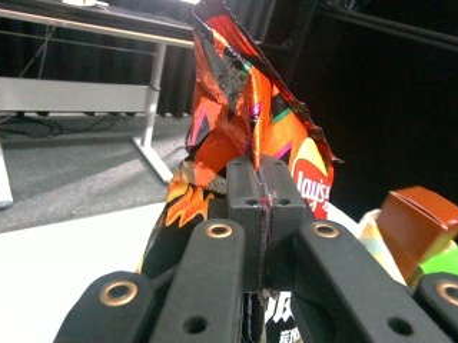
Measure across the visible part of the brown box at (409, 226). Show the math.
Physical span ≈ 6.7 cm
Endpoints: (388, 248), (441, 195)
Apparent span = √((441 − 388)² + (248 − 195)²) = 75 px
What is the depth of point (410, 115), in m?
1.151
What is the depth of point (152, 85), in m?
1.698
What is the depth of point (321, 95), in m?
1.444
